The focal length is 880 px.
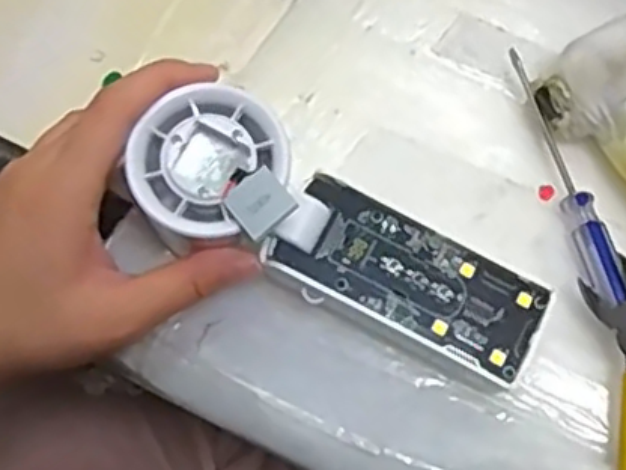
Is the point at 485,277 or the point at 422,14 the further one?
the point at 422,14

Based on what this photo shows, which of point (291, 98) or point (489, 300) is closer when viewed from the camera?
point (489, 300)

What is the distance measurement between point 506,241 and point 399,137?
6.5cm

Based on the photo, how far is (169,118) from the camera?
326 millimetres

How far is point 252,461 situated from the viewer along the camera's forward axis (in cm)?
71.7

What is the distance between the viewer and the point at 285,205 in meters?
0.31

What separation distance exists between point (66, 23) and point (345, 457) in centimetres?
23.2

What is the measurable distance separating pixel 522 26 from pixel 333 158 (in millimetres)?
107

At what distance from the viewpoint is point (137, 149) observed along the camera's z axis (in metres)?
0.32

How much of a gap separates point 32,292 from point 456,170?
177 mm

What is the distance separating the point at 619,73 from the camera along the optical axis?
0.34m

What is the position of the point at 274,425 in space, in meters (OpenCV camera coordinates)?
(-0.015, 0.075, 0.345)

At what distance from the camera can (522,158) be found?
1.218 ft

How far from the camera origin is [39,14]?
0.41 meters

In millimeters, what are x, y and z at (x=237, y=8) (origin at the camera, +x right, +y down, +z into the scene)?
(-35, -104, 405)

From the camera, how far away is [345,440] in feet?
1.10

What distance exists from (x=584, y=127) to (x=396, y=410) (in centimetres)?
14.0

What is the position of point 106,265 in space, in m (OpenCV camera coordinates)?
(-0.076, 0.011, 0.324)

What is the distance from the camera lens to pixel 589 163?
1.201 feet

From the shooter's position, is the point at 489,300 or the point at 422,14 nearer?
the point at 489,300

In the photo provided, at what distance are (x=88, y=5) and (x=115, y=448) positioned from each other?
0.28 m
